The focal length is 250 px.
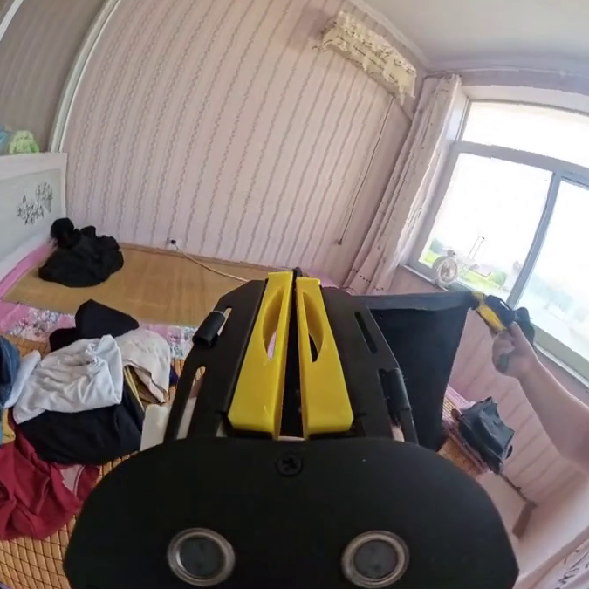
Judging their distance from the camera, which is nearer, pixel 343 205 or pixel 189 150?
pixel 189 150

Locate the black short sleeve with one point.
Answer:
[423,359]

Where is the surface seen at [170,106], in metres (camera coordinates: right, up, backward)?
(-0.955, 1.397, -1.372)

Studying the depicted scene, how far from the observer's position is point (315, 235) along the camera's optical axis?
95.33 inches

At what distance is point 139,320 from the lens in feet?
3.700

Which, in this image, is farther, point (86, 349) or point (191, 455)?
point (86, 349)

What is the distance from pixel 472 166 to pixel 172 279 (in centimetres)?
291.7

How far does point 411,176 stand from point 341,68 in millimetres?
1260

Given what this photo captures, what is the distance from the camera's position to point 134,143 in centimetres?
141.9

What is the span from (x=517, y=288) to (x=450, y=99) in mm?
1905

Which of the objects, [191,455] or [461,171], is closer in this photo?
[191,455]

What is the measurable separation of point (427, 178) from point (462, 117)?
89.9 cm

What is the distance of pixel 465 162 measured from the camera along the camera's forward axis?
1926mm

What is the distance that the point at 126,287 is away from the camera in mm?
1314

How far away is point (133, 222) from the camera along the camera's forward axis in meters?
1.728

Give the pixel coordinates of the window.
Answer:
[558,256]

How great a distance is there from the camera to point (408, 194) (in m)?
2.166

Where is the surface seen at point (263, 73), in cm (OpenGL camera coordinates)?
(-26.3, 174.8, -145.7)

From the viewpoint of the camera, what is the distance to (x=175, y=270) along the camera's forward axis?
67.98 inches
